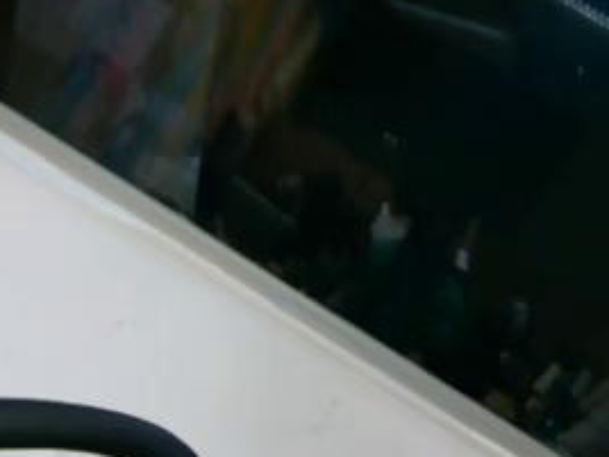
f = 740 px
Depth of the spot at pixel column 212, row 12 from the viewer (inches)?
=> approx. 26.3 inches
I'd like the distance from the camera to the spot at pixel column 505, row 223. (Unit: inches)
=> approx. 26.1 inches
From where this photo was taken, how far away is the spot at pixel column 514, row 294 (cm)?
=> approx. 66.6 centimetres
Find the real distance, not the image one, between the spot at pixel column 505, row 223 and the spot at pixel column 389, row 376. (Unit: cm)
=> approx. 16.5 centimetres
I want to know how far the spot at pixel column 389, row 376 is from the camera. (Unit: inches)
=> approx. 25.6 inches
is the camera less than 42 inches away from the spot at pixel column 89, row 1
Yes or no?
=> yes
